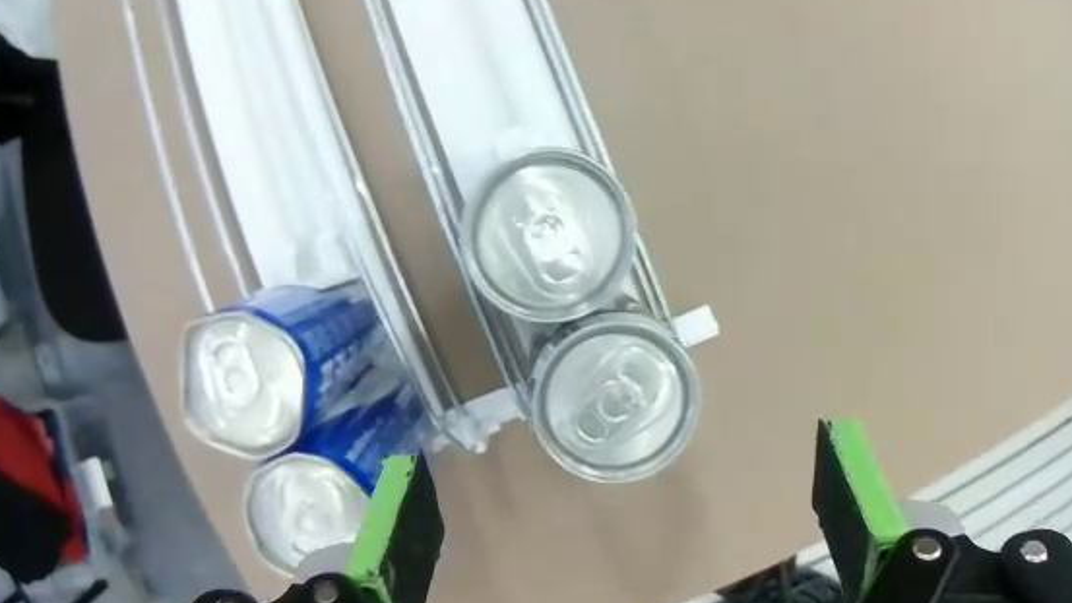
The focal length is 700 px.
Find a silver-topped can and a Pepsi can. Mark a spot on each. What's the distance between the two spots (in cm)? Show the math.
Silver-topped can: at (617, 388), depth ~ 21.6 cm
Pepsi can: at (307, 499), depth ~ 21.4 cm
Difference in the image plane ~ 11.3 cm
Depth difference = 21.6 - 21.4 = 0.2 cm
Total distance = sqrt(difference in the image plane**2 + depth difference**2) = sqrt(11.3**2 + 0.2**2) = 11.3 cm
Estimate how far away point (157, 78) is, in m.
0.329
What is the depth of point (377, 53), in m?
0.342
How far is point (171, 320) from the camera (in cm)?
33.8
